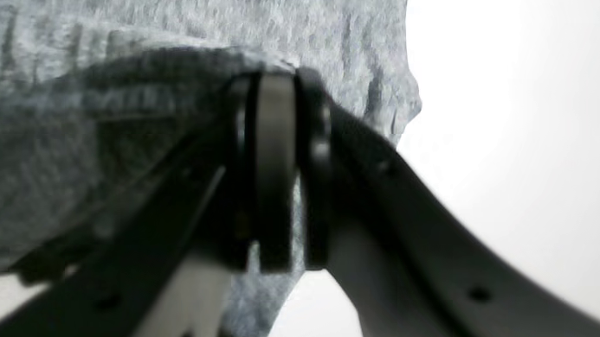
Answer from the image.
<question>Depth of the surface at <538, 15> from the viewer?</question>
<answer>14.0 inches</answer>
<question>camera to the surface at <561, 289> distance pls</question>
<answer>13.0 inches</answer>
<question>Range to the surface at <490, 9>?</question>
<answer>13.1 inches</answer>
